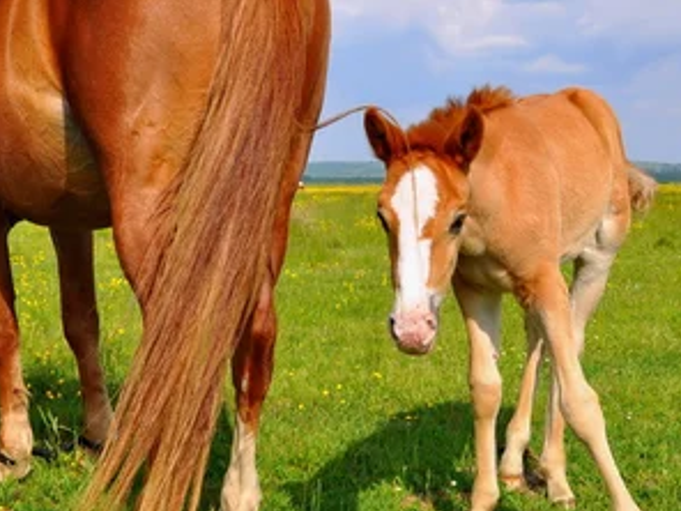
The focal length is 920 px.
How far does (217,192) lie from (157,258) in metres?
0.35

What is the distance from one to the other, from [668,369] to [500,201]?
164 inches

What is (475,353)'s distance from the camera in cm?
461

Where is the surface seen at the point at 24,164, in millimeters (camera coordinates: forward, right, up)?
(4032, -1418, 408)

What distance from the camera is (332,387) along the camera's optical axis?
7139 mm

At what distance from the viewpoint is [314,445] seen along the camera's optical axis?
5575mm

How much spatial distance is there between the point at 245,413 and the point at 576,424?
1488 millimetres

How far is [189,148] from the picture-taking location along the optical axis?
3422mm

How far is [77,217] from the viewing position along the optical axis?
441cm

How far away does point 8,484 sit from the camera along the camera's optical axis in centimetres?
480

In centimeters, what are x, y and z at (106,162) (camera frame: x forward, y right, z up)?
(352, -91, 36)

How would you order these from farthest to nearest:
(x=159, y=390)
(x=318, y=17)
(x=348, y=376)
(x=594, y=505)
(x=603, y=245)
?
(x=348, y=376) > (x=603, y=245) > (x=594, y=505) > (x=318, y=17) > (x=159, y=390)

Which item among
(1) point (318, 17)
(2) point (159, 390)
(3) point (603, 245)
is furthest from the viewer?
(3) point (603, 245)

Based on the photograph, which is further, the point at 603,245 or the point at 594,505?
the point at 603,245

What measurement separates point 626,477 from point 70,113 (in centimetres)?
360

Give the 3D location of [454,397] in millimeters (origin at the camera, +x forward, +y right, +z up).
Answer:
(6909, 841, -1052)

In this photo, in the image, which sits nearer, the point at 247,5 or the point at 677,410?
the point at 247,5

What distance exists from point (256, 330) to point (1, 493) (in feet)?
6.22

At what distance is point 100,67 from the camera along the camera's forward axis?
3.47 meters

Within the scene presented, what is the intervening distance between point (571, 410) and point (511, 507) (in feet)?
3.15

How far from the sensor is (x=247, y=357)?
12.7ft

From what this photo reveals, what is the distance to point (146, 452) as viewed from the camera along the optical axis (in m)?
3.16
